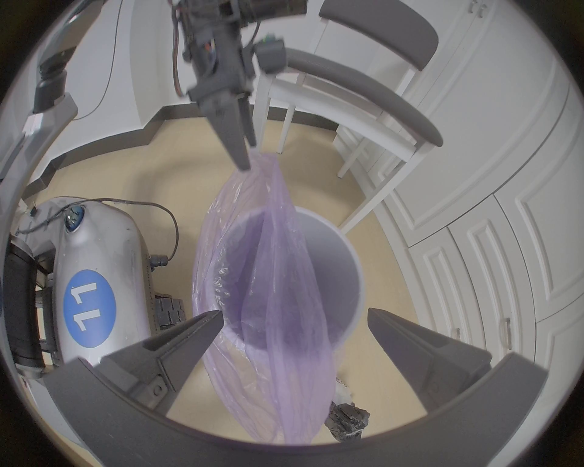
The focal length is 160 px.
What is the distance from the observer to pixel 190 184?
504mm

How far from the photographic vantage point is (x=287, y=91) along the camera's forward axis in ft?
0.722

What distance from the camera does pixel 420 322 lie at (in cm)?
47.2

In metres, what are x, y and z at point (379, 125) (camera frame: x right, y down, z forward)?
(0.165, -0.204, 0.238)

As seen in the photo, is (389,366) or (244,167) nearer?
(244,167)

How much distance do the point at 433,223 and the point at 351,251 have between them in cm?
43.6

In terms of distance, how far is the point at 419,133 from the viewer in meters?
0.205

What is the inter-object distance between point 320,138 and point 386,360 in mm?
1186

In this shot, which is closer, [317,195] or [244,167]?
[244,167]

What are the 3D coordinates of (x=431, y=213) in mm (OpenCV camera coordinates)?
(486, -72, 436)

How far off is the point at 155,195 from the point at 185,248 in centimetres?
25.4

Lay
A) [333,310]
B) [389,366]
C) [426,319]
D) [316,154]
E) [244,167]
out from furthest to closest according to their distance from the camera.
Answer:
[316,154], [426,319], [389,366], [333,310], [244,167]

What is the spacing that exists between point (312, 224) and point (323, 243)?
0.043m

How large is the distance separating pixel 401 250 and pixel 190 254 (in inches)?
30.01

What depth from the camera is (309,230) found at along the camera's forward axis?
28.8 cm

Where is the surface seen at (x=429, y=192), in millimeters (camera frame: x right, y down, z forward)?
(481, -144, 431)

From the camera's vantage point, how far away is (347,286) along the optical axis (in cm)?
24.8

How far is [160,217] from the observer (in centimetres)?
41.5

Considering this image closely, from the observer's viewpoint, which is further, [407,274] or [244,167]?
[407,274]

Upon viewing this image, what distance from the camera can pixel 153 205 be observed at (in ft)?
1.391

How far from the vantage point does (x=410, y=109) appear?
0.602ft

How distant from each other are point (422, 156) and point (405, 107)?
0.117 m

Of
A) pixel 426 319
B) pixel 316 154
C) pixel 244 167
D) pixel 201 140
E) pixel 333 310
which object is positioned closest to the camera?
pixel 244 167
